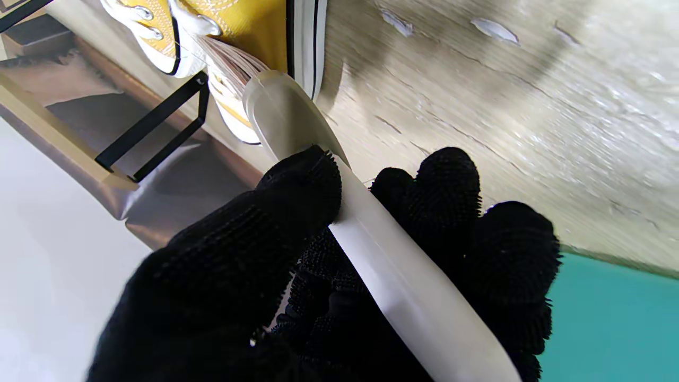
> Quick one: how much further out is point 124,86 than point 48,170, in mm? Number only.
108
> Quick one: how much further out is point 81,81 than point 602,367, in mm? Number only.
453
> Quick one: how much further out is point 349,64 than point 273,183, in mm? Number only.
90
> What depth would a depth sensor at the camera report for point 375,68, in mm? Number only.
165
